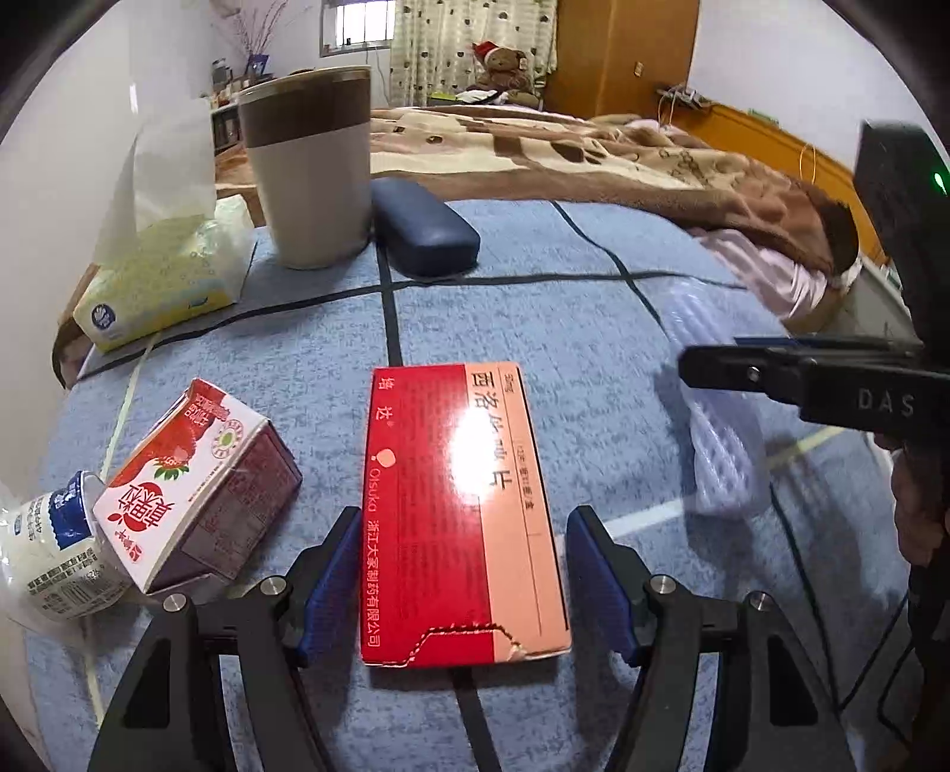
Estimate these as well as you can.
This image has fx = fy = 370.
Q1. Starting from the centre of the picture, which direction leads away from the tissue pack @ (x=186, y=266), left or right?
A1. right

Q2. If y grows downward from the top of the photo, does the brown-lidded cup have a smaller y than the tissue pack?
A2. yes

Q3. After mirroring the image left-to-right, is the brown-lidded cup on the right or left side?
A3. right

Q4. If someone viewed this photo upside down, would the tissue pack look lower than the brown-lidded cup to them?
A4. no

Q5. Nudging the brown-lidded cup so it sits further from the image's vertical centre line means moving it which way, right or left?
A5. left

